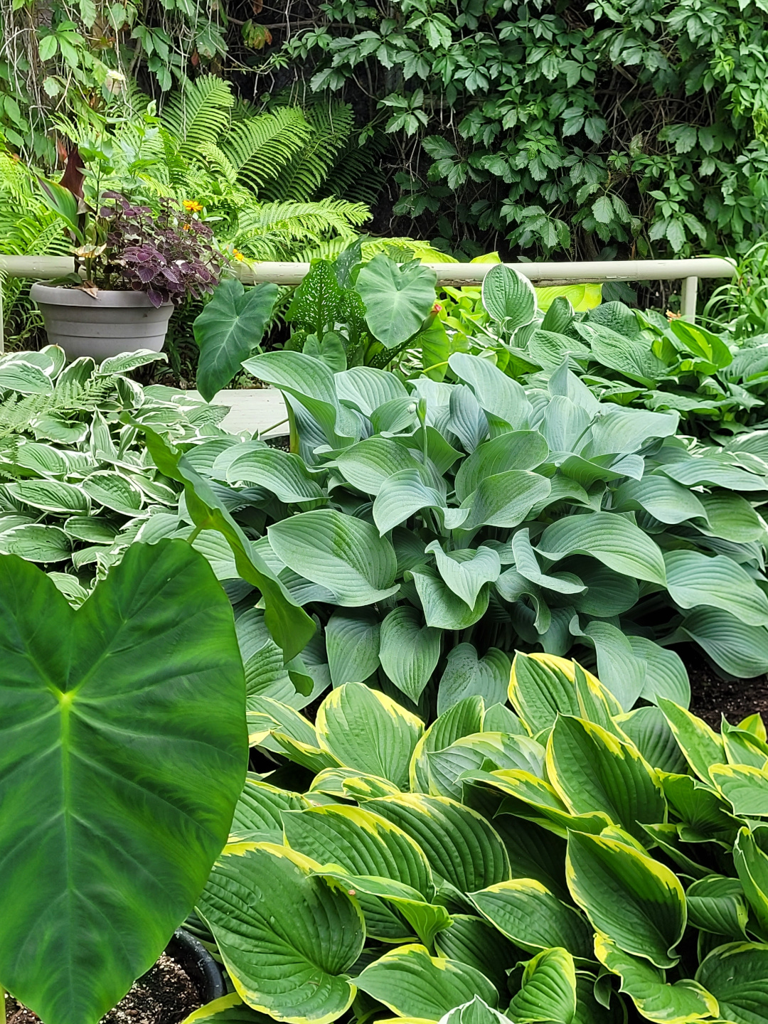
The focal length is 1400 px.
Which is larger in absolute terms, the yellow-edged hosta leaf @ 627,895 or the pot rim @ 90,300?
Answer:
the pot rim
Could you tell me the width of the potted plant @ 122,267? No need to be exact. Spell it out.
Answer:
fifty-two centimetres
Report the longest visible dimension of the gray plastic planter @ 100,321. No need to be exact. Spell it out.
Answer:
thirty-six centimetres
